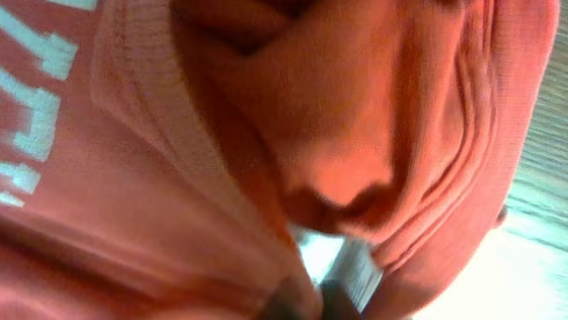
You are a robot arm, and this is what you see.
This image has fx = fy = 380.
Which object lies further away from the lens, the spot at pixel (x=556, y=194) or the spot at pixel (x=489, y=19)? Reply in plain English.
The spot at pixel (x=556, y=194) lies farther out.
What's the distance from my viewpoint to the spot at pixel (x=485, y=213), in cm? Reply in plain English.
Maybe 13 centimeters.
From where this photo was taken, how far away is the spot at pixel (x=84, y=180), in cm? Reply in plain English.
It's roughly 13 centimeters from the lens.
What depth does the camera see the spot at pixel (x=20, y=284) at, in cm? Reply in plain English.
The camera is 15 centimeters from the spot at pixel (x=20, y=284).
